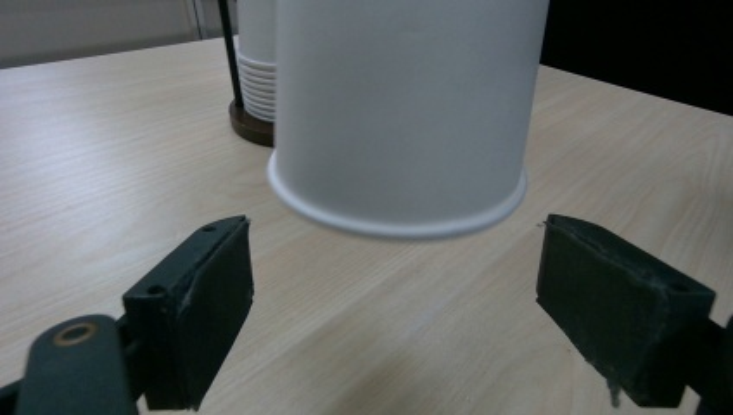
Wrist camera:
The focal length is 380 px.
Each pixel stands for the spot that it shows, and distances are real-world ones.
dist the spot at (612, 234) to the spot at (612, 172) ... 23.2 centimetres
dist the spot at (695, 211) to the spot at (386, 260) ... 20.8 centimetres
dist the spot at (585, 175) to the spot at (101, 275) ... 30.3 centimetres
depth reading for the spot at (101, 275) ... 17.6 centimetres
camera-to-spot at (695, 211) distance ... 23.9 centimetres
the spot at (612, 234) depth value ... 8.3 centimetres
the spot at (612, 172) observed depth ... 27.5 centimetres
